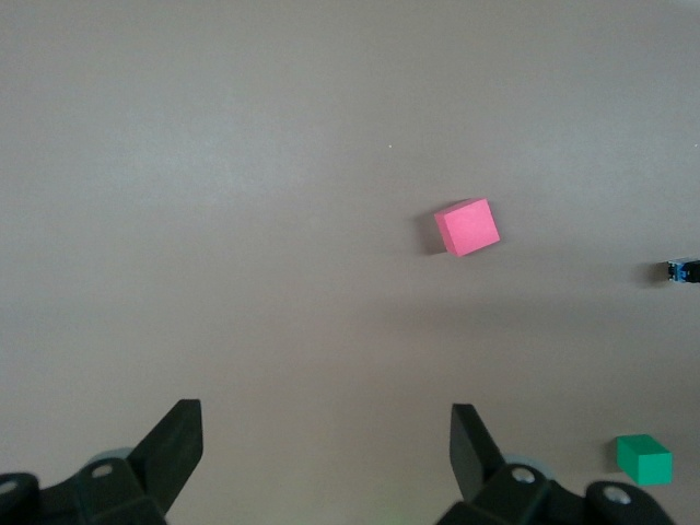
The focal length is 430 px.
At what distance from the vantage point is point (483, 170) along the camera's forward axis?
1.967 ft

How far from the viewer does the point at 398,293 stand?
0.626 meters

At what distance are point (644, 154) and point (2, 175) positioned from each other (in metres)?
0.908

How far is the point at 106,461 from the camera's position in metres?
0.112

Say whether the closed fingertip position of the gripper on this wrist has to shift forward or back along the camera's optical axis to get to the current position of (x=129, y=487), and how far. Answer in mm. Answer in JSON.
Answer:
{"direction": "back", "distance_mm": 66}

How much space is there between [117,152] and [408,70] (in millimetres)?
419

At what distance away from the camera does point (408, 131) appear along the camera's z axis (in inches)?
23.22

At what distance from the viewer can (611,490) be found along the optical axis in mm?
96

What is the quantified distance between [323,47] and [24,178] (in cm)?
45.6

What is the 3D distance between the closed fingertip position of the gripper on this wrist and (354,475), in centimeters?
57.6

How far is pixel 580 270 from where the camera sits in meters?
0.624

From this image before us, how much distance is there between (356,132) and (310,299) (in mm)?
246

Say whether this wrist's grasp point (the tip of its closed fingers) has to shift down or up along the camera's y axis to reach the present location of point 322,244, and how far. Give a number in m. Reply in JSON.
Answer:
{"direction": "up", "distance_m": 0.095}

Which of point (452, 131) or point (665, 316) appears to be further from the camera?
point (665, 316)

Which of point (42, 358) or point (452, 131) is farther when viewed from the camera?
point (42, 358)

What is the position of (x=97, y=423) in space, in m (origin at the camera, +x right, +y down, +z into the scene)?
(-0.398, 0.244, 0.654)

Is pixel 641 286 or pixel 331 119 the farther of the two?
pixel 641 286

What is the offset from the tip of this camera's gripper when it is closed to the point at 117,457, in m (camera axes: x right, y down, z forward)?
(-0.054, -0.010, -0.050)

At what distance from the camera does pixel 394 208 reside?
60.6 centimetres

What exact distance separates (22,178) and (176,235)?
0.742ft

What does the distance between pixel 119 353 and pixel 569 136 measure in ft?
2.396

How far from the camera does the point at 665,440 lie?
669 mm

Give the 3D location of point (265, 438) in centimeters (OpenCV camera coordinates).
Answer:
(-13.8, 26.7, 66.1)

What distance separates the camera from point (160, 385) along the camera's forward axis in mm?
645

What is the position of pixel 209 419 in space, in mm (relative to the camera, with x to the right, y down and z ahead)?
(-223, 236, 655)
